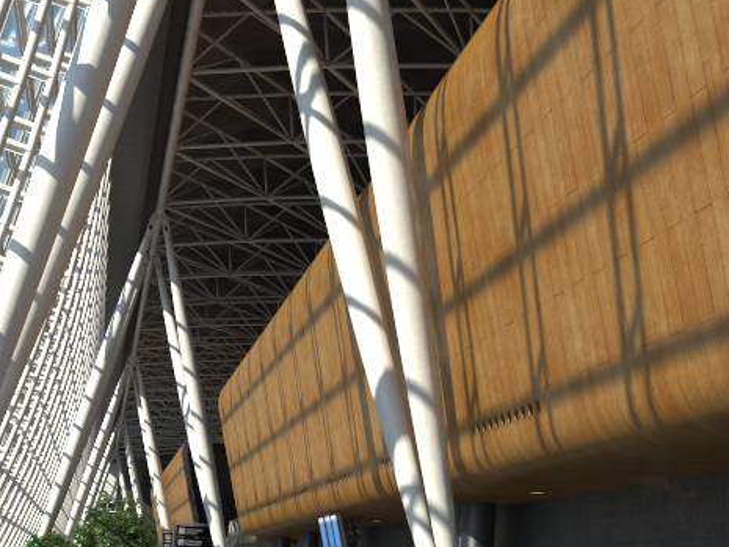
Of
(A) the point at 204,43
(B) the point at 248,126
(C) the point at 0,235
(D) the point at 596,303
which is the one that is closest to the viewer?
(D) the point at 596,303

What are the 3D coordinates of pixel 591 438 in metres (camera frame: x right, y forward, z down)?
(2.36, 14.62, 1.72)

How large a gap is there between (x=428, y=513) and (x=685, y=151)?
995cm

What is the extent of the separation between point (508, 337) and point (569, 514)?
4551mm

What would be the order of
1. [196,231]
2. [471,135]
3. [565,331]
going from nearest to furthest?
[565,331]
[471,135]
[196,231]

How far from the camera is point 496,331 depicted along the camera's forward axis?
1701cm

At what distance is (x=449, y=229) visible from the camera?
1837 centimetres

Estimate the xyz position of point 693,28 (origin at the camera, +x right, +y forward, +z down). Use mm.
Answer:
(2501, 11415, -1825)

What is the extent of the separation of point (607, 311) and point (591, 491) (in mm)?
6146

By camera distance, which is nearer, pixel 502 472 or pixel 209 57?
pixel 502 472

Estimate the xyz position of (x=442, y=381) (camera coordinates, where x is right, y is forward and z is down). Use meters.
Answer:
(1.10, 19.58, 1.52)

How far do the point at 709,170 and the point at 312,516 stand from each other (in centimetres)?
2276

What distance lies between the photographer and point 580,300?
14274 millimetres

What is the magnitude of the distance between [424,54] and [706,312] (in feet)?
108

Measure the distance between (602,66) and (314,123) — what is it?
996 centimetres

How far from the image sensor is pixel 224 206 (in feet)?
189

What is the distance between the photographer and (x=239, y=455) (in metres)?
44.2

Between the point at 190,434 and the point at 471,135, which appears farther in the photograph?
the point at 190,434

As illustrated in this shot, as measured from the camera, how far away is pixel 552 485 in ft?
61.0

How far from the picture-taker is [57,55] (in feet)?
66.1

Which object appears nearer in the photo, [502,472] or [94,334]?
[502,472]

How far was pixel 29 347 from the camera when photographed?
66.5 ft

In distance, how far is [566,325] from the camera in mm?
14734
